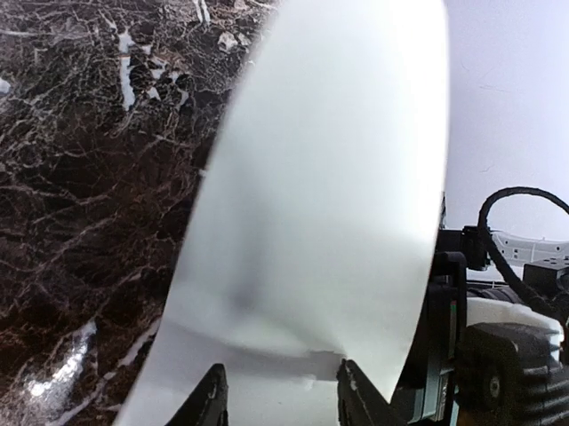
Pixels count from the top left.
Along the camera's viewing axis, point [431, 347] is 118 millimetres out.
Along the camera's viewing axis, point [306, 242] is 129 millimetres out.
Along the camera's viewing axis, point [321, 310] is 121 millimetres out.
